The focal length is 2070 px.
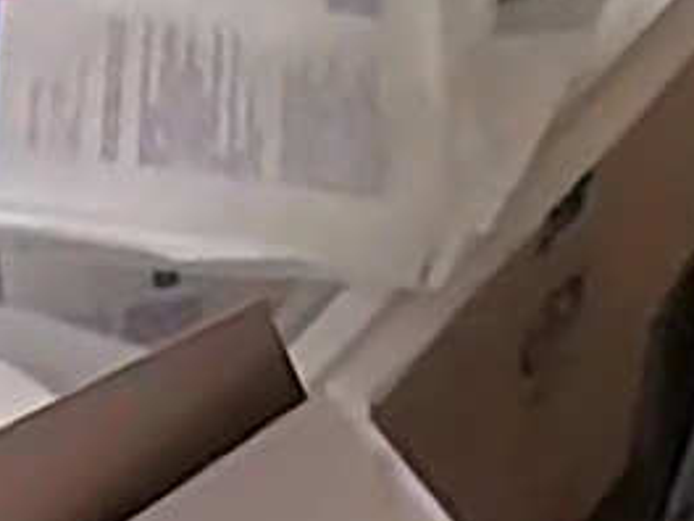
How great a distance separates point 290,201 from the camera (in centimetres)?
60.3

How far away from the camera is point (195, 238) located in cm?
59.2

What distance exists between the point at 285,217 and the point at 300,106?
0.122ft

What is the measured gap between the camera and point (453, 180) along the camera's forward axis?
0.627 m

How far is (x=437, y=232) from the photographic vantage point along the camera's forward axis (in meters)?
0.615

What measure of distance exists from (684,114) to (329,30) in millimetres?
153

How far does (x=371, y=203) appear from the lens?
0.610 metres

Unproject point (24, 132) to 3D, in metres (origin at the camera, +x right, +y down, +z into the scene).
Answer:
(-0.092, -0.037, 0.589)

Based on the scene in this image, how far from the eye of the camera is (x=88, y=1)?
0.611m

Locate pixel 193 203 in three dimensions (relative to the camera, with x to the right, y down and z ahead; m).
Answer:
(-0.044, -0.016, 0.594)

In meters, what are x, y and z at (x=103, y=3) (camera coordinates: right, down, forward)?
(-0.072, -0.076, 0.612)

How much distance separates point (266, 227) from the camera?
59.7 cm

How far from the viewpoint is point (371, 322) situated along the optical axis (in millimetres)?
641

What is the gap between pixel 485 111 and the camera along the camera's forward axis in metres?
0.677
